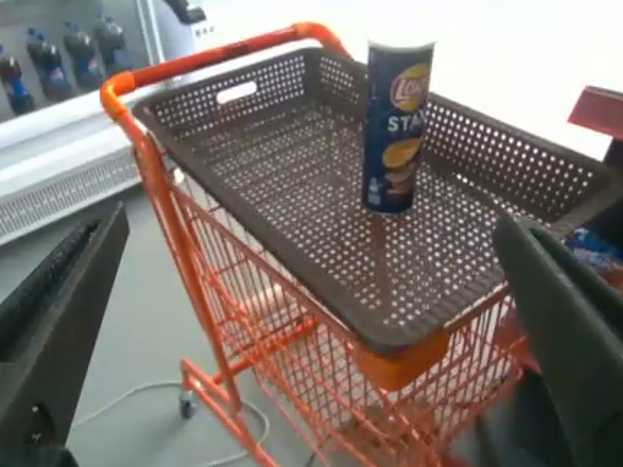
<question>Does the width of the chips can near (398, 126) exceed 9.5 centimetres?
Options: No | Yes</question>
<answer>No</answer>
